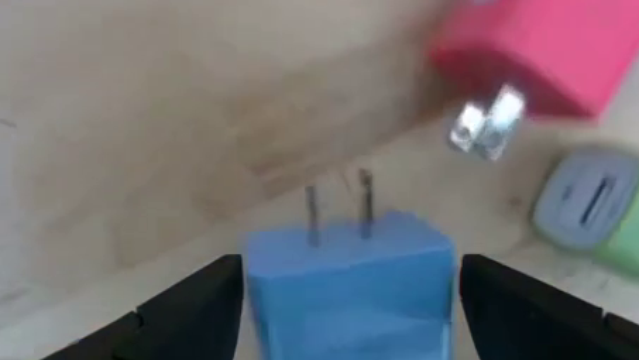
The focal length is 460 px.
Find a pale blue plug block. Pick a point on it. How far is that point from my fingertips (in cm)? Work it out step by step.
Where the fingertips would meet: pixel (351, 272), depth ≈ 10.9 cm
Pale blue plug block: pixel (350, 308), depth ≈ 9.1 cm
Ahead = object depth − fingertip depth = 9.1 − 10.9 = -1.8 cm
Right of the fingertips ≈ -0.2 cm
Down from the fingertips ≈ 0.4 cm
Straight-line distance = √(ahead² + right² + down²) = √((-1.8)² + (-0.2)² + 0.4²) = 1.9 cm
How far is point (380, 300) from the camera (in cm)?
9.2
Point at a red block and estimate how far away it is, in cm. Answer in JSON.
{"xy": [573, 16], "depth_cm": 8.1}
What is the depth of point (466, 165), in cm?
12.4
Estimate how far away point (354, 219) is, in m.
0.120
